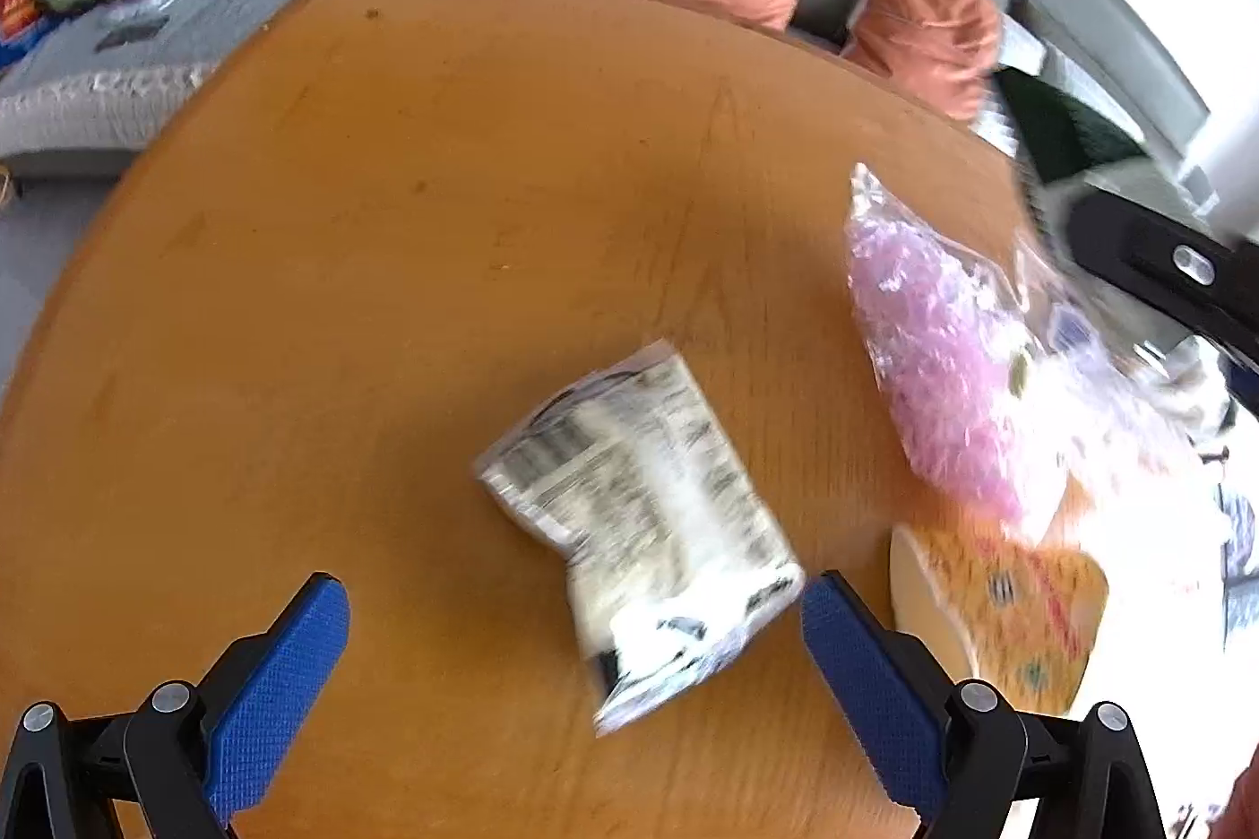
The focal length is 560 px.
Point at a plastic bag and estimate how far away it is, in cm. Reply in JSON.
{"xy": [622, 471], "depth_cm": 14.4}
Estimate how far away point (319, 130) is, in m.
0.20
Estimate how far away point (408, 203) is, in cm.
19.2
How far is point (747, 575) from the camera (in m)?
0.15
